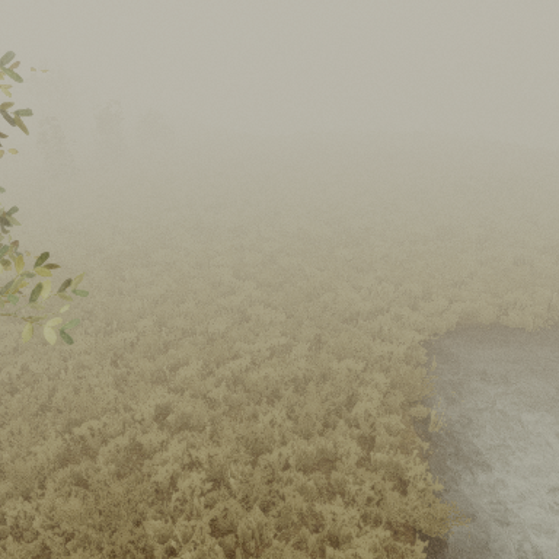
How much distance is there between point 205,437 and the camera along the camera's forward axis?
7.51 meters

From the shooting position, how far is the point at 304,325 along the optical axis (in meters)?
11.1

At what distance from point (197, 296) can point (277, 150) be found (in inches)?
962

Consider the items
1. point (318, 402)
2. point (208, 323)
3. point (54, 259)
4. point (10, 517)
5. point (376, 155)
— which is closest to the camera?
point (10, 517)

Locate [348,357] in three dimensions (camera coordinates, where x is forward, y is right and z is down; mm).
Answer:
(9867, 1396, 1620)

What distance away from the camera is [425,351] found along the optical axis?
1045 centimetres

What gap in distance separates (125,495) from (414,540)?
3.87 metres

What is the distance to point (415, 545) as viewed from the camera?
5.82 meters

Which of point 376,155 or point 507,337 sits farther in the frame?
point 376,155

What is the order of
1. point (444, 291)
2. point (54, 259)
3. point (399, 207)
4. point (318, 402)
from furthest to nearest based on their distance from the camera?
point (399, 207) > point (54, 259) > point (444, 291) > point (318, 402)

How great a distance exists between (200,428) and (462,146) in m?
34.2

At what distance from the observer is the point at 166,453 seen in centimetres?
692

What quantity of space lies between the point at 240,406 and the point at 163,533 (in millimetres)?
2871

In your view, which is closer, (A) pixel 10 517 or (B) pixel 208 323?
(A) pixel 10 517

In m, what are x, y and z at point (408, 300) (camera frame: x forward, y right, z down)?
(12.21, 3.22, 0.54)

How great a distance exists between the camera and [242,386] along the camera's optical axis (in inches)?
362

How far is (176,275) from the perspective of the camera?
12989mm

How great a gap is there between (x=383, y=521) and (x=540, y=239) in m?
12.9

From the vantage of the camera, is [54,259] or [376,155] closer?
[54,259]

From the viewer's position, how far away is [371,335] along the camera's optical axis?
36.5ft

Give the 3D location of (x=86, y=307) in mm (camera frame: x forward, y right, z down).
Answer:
(11531, -4970, 724)
